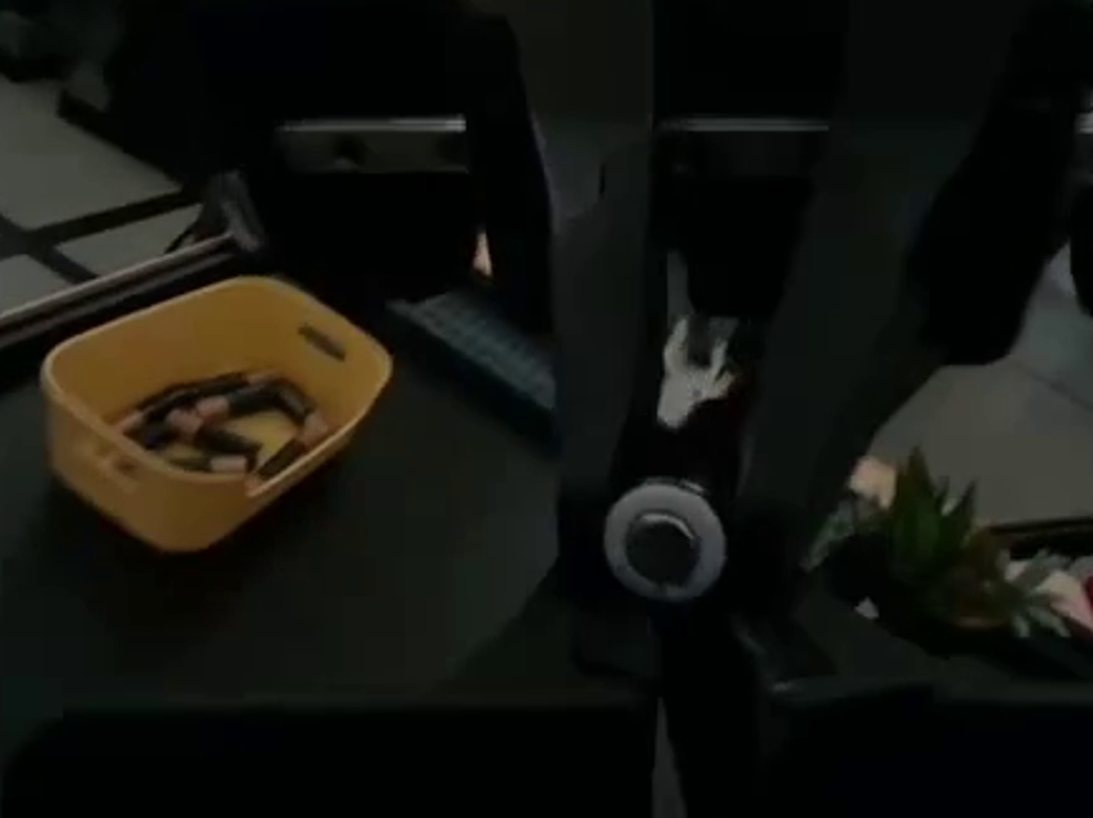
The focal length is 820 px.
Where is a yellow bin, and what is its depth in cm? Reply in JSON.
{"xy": [245, 325], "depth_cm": 47.4}
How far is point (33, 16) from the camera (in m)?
2.335
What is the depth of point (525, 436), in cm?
57.2
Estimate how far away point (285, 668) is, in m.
0.356
